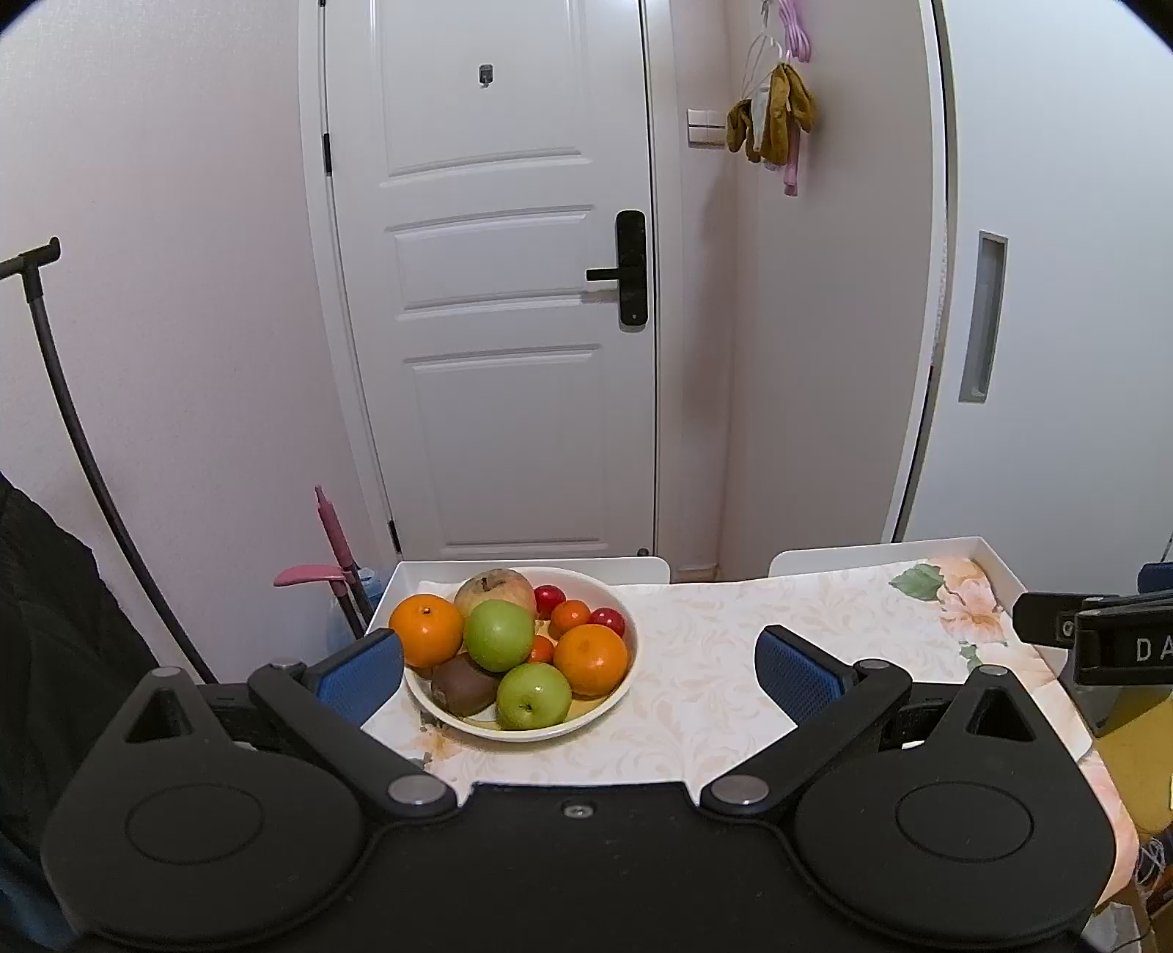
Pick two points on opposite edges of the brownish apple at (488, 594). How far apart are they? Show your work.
True size ≈ 6.7 cm
Edges: (454, 595), (533, 593)
Apparent size = √((533 − 454)² + (595 − 593)²) = 79 px
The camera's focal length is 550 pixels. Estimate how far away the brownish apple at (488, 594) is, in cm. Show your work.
Depth = focal length × true size ÷ apparent size = 550 × 6.7 ÷ 79 = 46.6 cm
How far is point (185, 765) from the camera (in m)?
0.054
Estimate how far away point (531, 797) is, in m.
0.061
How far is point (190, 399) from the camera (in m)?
0.735
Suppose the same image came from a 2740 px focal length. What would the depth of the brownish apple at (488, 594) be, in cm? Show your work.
Depth = focal length × true size ÷ apparent size = 2740 × 6.7 ÷ 79 = 232.4 cm
